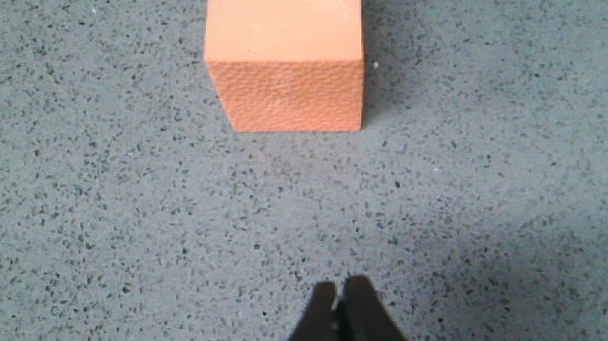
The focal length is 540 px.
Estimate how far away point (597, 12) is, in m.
0.282
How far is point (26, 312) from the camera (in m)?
0.222
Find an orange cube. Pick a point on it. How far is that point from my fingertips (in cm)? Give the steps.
Where the fingertips would meet: pixel (353, 321), depth ~ 11.7 cm
Orange cube: pixel (283, 43), depth ~ 20.2 cm
Ahead = object depth - fingertip depth = 20.2 - 11.7 = 8.5 cm
Right of the fingertips ~ -2.4 cm
Down from the fingertips ~ -8.0 cm
Total distance = sqrt(ahead**2 + right**2 + down**2) = sqrt(8.5**2 + (-2.4)**2 + (-8.0)**2) = 11.9 cm
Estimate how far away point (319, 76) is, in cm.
21.0
